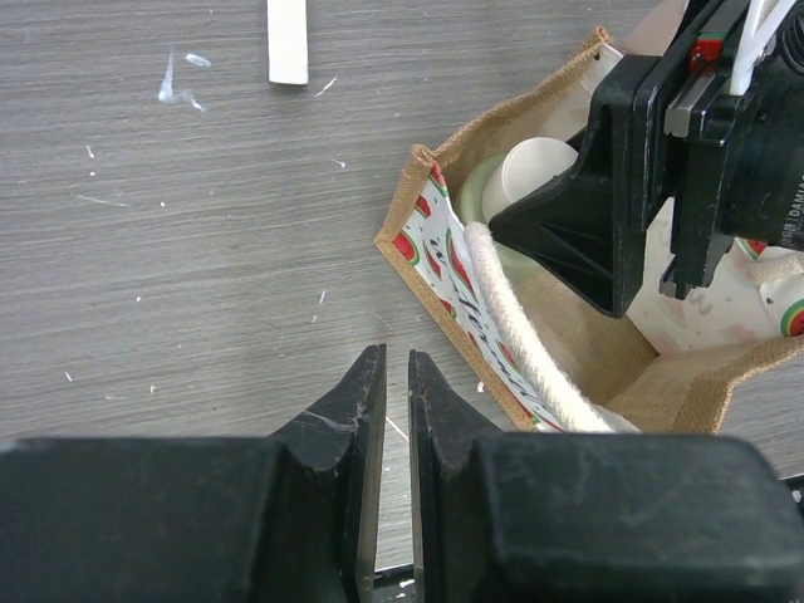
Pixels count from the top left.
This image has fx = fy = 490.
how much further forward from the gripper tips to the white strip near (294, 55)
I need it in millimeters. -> 300 mm.
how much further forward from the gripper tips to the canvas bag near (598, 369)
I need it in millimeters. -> 125 mm.
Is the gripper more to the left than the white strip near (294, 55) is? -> Nope.
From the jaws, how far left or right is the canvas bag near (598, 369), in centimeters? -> 15.7 cm right.
